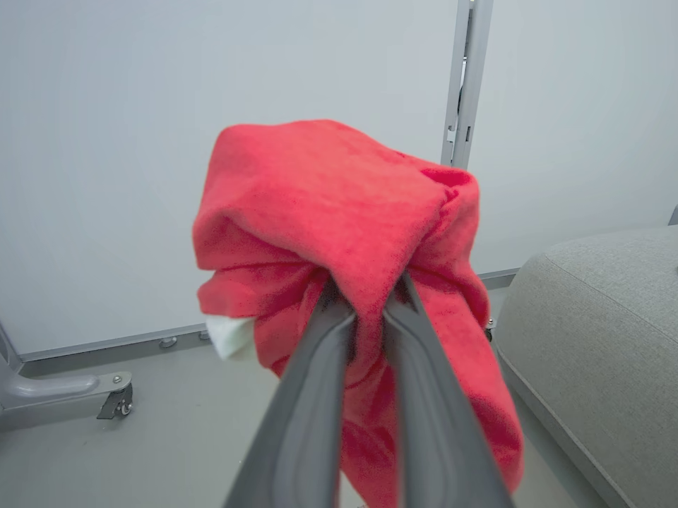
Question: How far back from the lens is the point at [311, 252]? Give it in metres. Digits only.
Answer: 0.081

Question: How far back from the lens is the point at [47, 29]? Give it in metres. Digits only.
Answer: 0.499

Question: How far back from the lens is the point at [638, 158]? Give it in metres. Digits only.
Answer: 0.961

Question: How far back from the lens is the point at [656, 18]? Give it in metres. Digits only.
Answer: 0.772

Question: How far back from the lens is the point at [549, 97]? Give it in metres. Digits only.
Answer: 0.795

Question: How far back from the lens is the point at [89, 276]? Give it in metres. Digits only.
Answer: 0.683

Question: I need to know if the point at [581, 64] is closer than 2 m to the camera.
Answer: Yes

